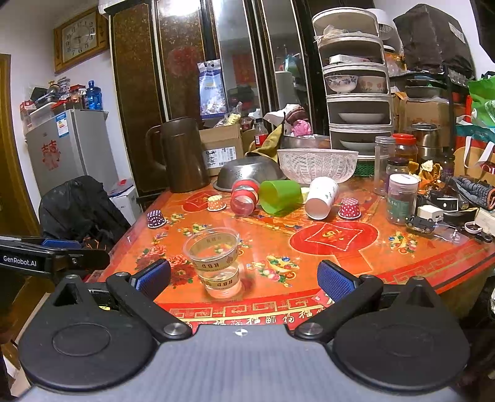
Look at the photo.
[request] how far is it the white basket at 301,165 to the brown pitcher at 186,170
Round it. Write numbers in words.
[reply] Sixteen inches
[request] How far apart are the green plastic cup at 279,196 and the white paper cup at 324,189 in real space, point to point? Round it. Write numbers in words.
[reply] Four inches
[request] Which is the more distant of the dish rack at 361,106 and the white paper cup at 324,189?
[reply] The dish rack
[request] How far does the camera sit from the green plastic cup at 279,196? Round it. Write numbers in words.
[reply] Nineteen inches
[request] The white basket or the brown pitcher: which one is nearer the camera?
[reply] The white basket
